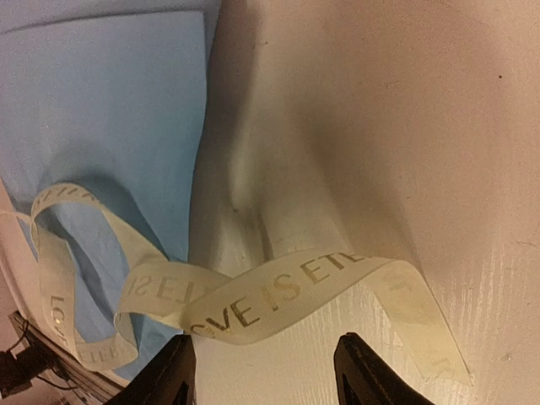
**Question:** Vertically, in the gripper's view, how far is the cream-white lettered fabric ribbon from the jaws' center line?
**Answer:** Up: 1.8 centimetres.

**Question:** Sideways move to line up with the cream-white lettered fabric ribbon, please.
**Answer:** Left: 1.0 centimetres.

